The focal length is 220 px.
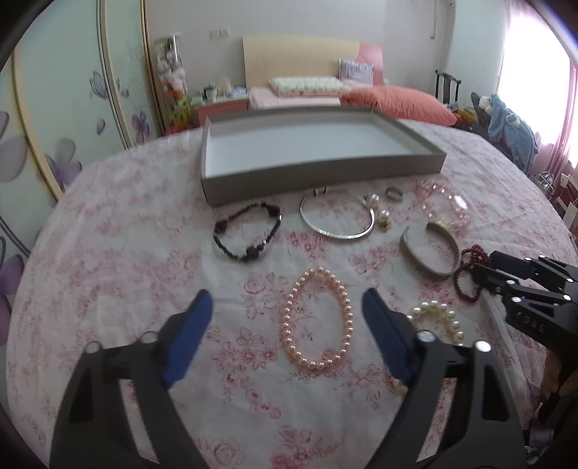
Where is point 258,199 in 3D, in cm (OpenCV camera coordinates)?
(-3.0, -3.5, 21.6)

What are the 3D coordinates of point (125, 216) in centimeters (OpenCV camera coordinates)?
(-18.6, -2.1, 20.4)

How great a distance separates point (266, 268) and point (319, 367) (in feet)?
0.266

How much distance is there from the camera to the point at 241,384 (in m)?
0.107

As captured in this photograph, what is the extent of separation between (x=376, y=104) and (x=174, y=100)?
5.353 feet

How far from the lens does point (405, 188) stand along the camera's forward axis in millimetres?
236

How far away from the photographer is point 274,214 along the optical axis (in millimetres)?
199

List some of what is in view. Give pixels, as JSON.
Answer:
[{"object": "white pearl bracelet", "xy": [438, 318]}, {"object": "pink pearl bracelet", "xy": [316, 318]}]

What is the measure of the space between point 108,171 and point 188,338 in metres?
0.383

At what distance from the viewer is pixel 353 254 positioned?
0.172 m

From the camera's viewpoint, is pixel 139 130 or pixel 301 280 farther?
pixel 139 130

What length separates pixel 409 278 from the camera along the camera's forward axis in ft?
0.510

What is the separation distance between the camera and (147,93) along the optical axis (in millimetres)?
1316

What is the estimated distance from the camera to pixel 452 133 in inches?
16.87

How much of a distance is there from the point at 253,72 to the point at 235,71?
0.180 meters

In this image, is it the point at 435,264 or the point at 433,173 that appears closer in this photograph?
the point at 435,264

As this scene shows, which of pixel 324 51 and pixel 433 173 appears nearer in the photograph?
pixel 433 173

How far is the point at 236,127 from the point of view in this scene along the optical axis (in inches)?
13.06
